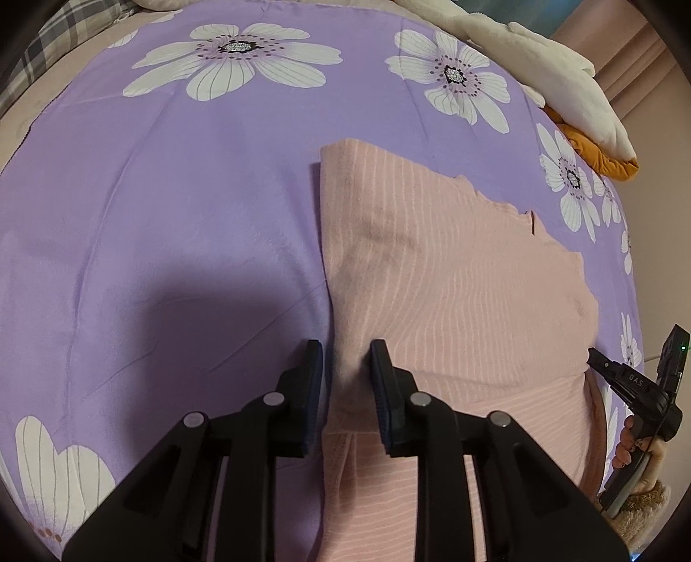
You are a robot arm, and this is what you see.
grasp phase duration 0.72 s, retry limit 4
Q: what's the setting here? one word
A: Bedroom
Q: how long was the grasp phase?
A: The grasp phase lasted 0.72 s.
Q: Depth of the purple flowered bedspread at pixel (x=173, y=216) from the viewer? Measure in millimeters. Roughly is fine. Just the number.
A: 115
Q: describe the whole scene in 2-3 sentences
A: A pink garment with fine pale stripes lies partly folded on a purple sheet printed with white flowers. Black gripper jaws reach in from the bottom, and a hand holds another black gripper at the right edge of the garment. Cream and orange bedding and a plaid fabric are visible around the back.
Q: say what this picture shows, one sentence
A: A wrist-camera view of a black gripper at the edge of a partly folded pink striped garment on a purple flowered cover, with a second gripper at the garment's far side.
